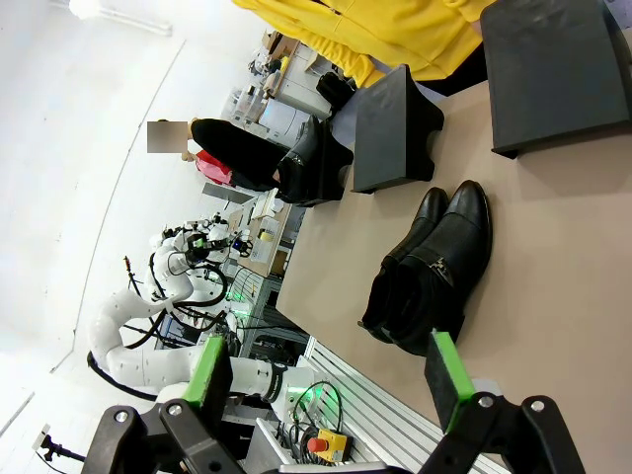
Now find how far the point at (x=324, y=375) is from the point at (x=233, y=97).
A. 15.6 feet B. 8.6 feet
A

I want to know how far the point at (x=62, y=359) is from the camera.
A. 22.9 feet B. 39.7 feet C. 13.2 feet D. 68.8 feet
C

what is distance of the point at (x=324, y=375) to the camera
A. 3.5 feet B. 16.2 feet C. 7.5 feet
A

The point at (x=233, y=97) vs the point at (x=322, y=257): how much deeper into the scene is the first?
A. 41.7 feet B. 12.6 feet C. 18.8 feet D. 28.0 feet
B

Guess how far the point at (x=112, y=207) is from the lens.
A. 59.5 feet B. 7.2 feet C. 29.4 feet D. 14.5 feet
D

Need depth of the point at (x=366, y=193) from the camera.
A. 5.3 feet B. 2.9 feet C. 1.6 feet D. 9.7 feet
B

From the point at (x=62, y=359), how far is the point at (x=65, y=246)?
A. 0.8 feet B. 5.4 feet C. 1.5 feet D. 2.9 feet
B

In this picture, how far from the camera is the point at (x=65, y=246)?
A. 7.4 feet B. 4.1 feet C. 2.3 feet D. 13.4 feet
D

